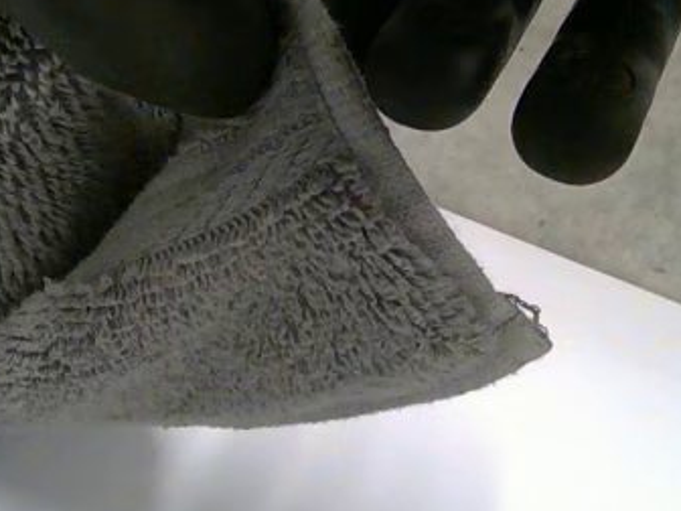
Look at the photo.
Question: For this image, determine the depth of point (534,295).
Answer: 537 mm

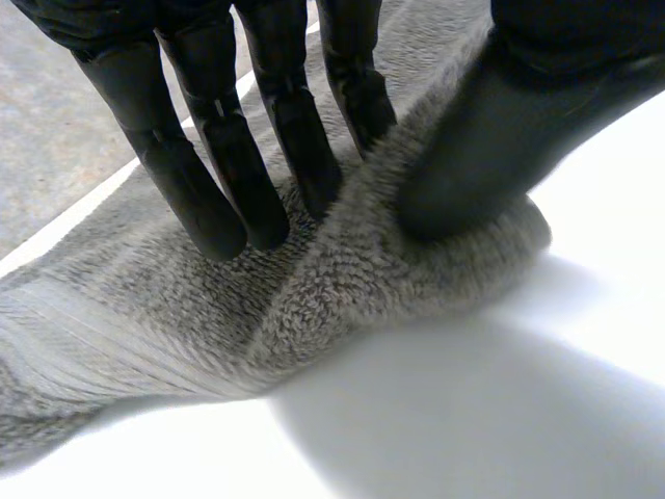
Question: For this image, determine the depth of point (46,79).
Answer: 538 mm

